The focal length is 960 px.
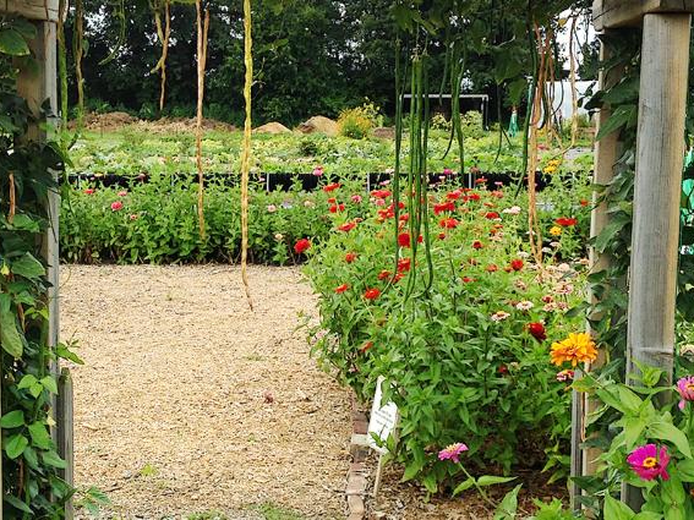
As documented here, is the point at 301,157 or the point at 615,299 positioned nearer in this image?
the point at 615,299

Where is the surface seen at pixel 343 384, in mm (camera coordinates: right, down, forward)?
(-17, 560, 4326)

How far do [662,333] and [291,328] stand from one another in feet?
12.8

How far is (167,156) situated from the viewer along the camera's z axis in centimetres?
1016

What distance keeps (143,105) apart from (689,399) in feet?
72.2

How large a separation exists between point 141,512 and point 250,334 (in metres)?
2.41

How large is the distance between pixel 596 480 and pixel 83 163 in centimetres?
956

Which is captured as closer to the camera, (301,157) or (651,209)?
(651,209)

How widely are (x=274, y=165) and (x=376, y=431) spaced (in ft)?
23.6

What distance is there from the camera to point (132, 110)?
974 inches

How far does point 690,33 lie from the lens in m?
1.88

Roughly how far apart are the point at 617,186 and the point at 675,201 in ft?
0.71

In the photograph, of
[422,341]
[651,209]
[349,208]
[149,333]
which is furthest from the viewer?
[349,208]

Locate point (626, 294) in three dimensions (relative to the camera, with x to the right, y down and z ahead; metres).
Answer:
(0.56, 0.07, 1.95)

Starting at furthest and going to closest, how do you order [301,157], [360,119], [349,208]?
[360,119]
[301,157]
[349,208]

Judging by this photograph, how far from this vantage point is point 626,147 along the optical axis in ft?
6.42

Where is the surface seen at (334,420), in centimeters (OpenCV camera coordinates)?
(-5, 67, 405)

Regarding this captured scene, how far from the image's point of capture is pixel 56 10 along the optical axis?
1.98 metres

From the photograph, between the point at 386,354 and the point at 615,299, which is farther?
the point at 386,354

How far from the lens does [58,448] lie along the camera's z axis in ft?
7.11

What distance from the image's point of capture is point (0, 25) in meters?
1.91

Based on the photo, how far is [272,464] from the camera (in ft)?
11.6

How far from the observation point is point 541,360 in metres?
2.87
